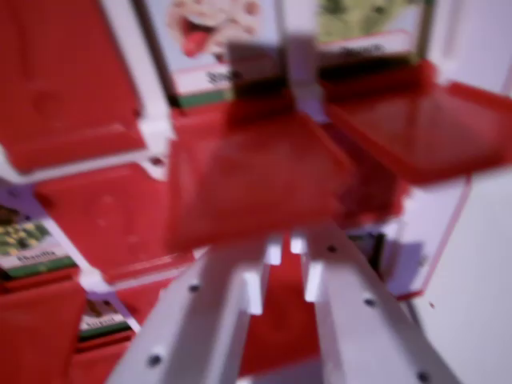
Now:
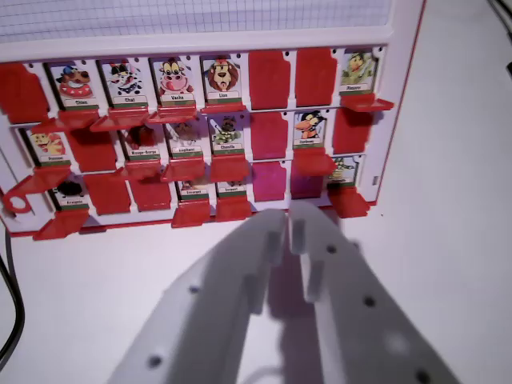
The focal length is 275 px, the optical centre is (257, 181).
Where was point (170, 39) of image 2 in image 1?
out of view
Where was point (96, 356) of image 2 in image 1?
out of view
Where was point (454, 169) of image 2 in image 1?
out of view
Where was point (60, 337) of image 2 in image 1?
out of view
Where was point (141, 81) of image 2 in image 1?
out of view
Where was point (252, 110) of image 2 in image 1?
[23, 175]
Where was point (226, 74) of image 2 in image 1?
out of view
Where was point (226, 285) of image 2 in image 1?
on the gripper
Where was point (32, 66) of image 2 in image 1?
out of view
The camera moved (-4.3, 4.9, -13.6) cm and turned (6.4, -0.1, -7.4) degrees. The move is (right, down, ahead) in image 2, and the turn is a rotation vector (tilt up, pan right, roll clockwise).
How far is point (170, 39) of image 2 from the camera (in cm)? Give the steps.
Match in image 1: out of view, so can't triangulate
Depth by eye ~ 16.7 cm
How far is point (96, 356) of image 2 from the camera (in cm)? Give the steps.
Match in image 1: out of view, so can't triangulate
Depth by eye ~ 20.9 cm
